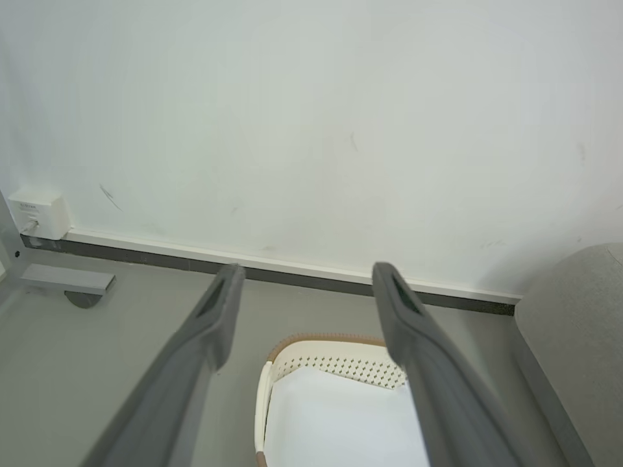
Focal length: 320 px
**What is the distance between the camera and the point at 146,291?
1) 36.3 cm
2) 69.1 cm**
2

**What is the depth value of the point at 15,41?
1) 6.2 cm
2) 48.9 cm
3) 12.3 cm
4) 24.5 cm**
2

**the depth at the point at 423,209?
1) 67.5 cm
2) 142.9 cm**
1

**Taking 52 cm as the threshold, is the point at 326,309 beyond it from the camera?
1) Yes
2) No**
1

